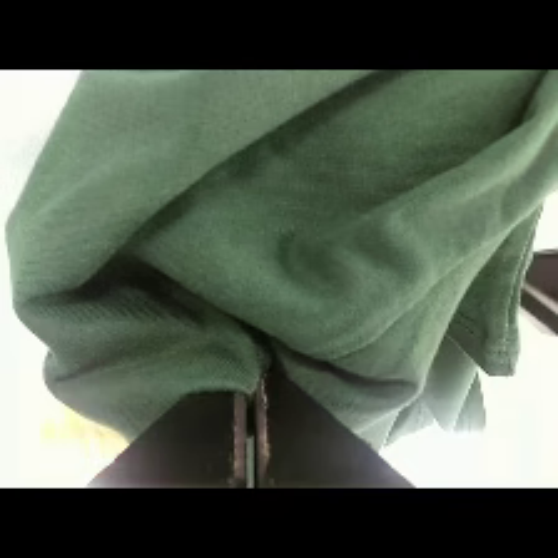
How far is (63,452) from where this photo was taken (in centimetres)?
22.6

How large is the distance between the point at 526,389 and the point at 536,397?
2.8 cm

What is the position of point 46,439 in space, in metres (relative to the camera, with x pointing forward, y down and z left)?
(0.220, 0.056, 0.079)

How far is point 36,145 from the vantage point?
0.611 feet

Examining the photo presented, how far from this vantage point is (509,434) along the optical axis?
503 millimetres

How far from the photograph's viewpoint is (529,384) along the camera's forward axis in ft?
1.630

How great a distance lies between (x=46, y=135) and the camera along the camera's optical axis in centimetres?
18.8

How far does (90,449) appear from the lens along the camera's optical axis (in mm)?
232

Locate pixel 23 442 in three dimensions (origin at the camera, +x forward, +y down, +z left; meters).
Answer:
(0.215, 0.055, 0.085)

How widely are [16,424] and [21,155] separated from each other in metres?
0.094

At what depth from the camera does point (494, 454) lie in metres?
0.494

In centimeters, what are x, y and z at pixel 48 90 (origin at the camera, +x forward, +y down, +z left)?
(18.3, -6.1, 6.5)

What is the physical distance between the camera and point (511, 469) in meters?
0.530

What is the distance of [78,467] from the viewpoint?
23.1 cm
